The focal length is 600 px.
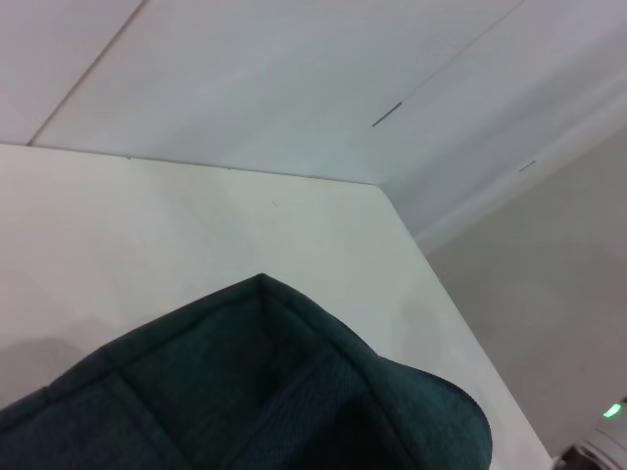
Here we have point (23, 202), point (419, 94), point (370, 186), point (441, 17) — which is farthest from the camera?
point (370, 186)

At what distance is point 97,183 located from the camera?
17.80 inches

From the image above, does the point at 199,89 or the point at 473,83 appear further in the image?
the point at 473,83

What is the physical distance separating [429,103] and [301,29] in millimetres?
290

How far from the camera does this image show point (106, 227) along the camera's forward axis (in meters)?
0.435

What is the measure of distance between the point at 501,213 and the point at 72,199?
123.0cm

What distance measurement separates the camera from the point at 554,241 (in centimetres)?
140.8

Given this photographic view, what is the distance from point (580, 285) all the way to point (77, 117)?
1252 millimetres

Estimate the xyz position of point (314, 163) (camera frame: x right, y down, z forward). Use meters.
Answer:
(0.009, -0.087, 0.692)

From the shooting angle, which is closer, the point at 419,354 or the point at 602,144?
the point at 419,354

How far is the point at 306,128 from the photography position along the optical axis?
60.0cm

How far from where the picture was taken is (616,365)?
132.8 cm

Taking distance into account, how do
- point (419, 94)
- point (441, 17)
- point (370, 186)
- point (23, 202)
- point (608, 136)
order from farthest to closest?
point (608, 136) > point (370, 186) > point (419, 94) > point (441, 17) > point (23, 202)

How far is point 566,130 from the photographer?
112.4cm

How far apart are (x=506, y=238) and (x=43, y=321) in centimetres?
128.3

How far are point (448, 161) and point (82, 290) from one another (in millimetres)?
680

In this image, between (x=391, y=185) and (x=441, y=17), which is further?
(x=391, y=185)

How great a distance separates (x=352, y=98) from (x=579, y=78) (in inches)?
18.13

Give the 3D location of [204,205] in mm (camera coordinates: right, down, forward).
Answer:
(-93, -29, 538)

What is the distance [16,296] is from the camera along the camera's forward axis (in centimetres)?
35.2

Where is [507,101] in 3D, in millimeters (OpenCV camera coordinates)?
(273, -186, 819)

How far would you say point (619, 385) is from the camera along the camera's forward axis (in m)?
1.324

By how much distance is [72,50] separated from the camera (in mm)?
355
